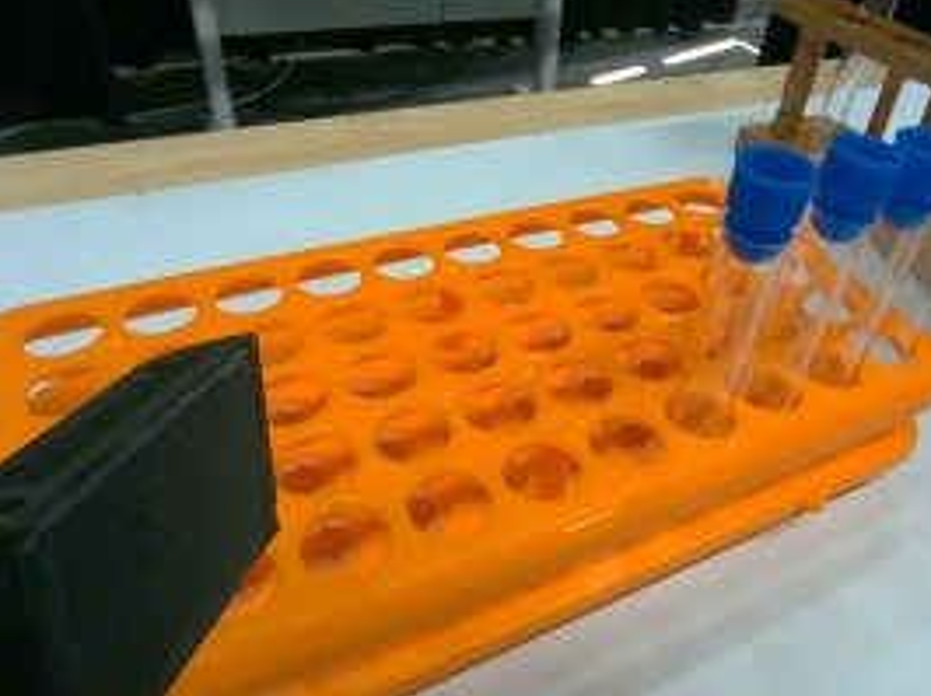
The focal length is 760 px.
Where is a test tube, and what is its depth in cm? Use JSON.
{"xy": [775, 176], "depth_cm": 15.0}
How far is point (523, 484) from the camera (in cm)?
18.0
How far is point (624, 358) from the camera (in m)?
0.209
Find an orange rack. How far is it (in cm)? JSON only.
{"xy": [502, 491], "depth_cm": 16.5}
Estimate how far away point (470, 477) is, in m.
0.169
